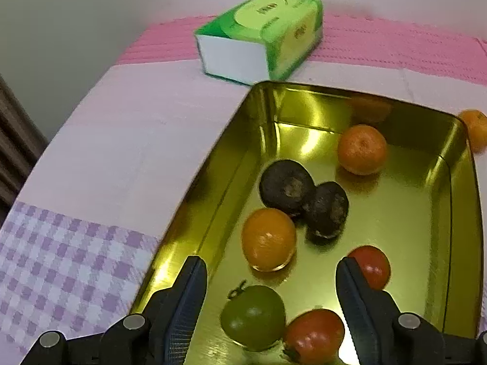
Operator: For the red tomato seen at (375,264) to reach the green box seen at (261,39), which vertical direction in the image does it need to move?
Robot: up
Operator: Moving the red tomato seen at (375,264) so it sits at the green box seen at (261,39): farther from the camera, or closer to the camera?
Robot: farther
Operator: The spot occupied by the green box seen at (261,39) is where the gold tray seen at (418,212) needs to end up; what move in the camera's left/right, up/down and forward/back directions gets it there? Give it in centimeters.
Robot: left 12.1, up 15.8, forward 5.4
